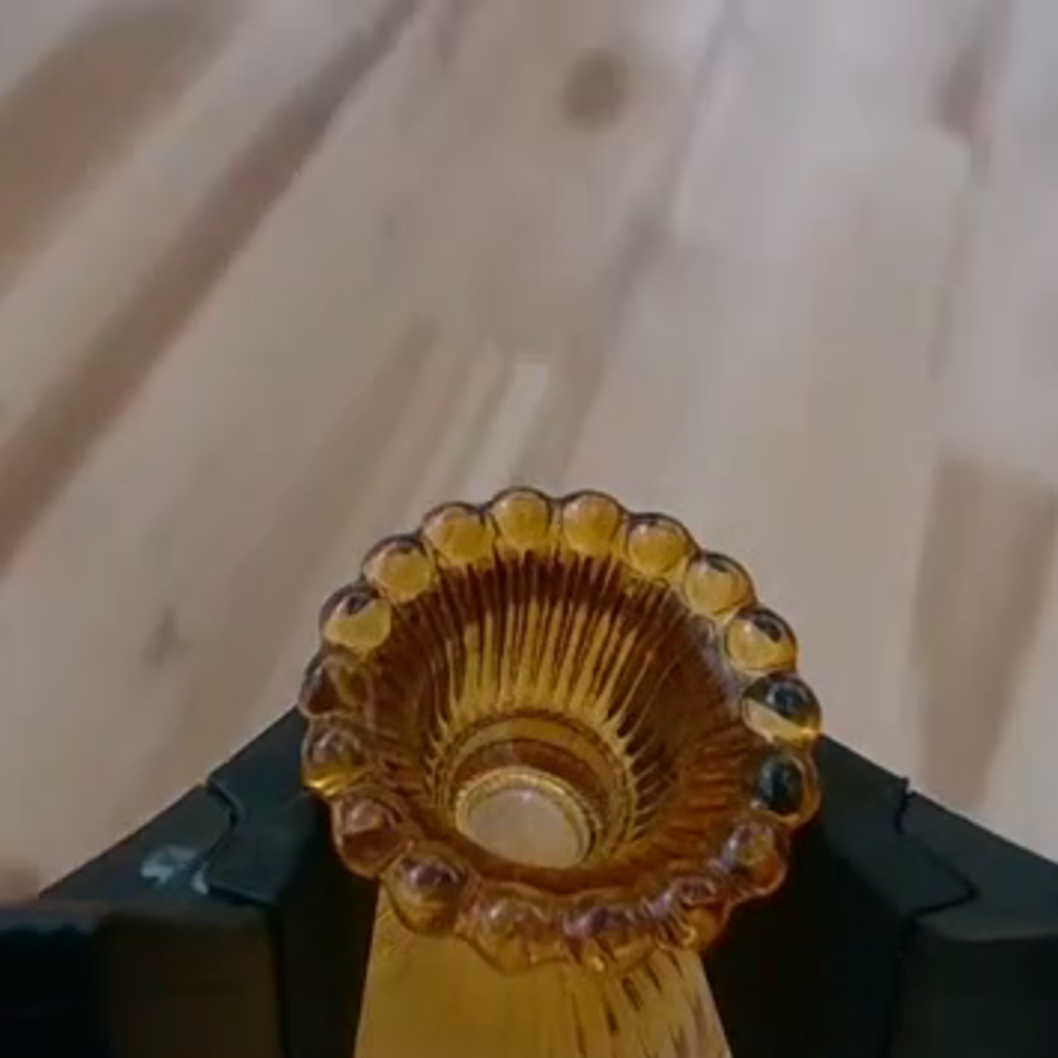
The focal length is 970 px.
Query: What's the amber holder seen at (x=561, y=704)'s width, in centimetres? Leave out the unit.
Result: 4.0
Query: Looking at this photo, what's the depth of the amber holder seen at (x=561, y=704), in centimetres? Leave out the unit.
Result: 9.1
